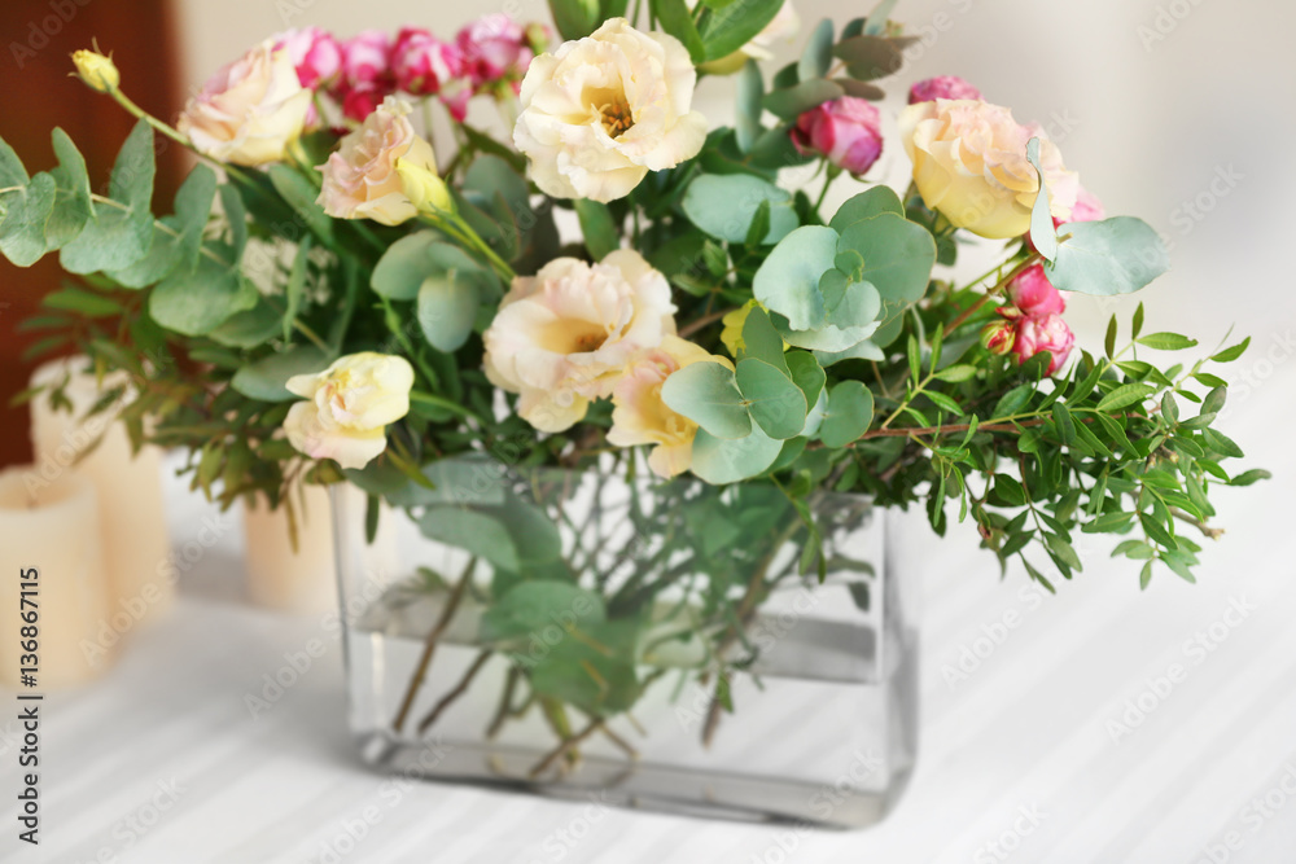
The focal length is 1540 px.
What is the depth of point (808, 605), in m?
0.564
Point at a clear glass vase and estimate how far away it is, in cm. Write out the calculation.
Position in the image: (634, 640)
Opposite edges: (344, 599), (914, 682)
Size in pixels = sqrt((914 - 344)**2 + (682 - 599)**2) = 576 px
Real size ~ 21.6 cm
Depth = focal length * real size / size in pixels = 1540 * 21.6 / 576 = 57.8 cm
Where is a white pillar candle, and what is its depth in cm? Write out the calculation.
Position in the image: (112, 485)
Opposite edges: (55, 360), (161, 612)
Size in pixels = sqrt((161 - 55)**2 + (612 - 360)**2) = 273 px
Real size ~ 12.5 cm
Depth = focal length * real size / size in pixels = 1540 * 12.5 / 273 = 70.5 cm
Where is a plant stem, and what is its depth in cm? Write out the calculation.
Position in the image: (433, 644)
Opposite edges: (394, 728), (474, 556)
Size in pixels = sqrt((474 - 394)**2 + (728 - 556)**2) = 190 px
Real size ~ 7.4 cm
Depth = focal length * real size / size in pixels = 1540 * 7.4 / 190 = 60.0 cm
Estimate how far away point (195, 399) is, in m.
0.580
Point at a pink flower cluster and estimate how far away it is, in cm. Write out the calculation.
Position in the image: (414, 62)
Opposite edges: (297, 70), (543, 44)
Size in pixels = sqrt((543 - 297)**2 + (70 - 44)**2) = 247 px
Real size ~ 9.5 cm
Depth = focal length * real size / size in pixels = 1540 * 9.5 / 247 = 59.2 cm
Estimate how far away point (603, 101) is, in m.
0.464
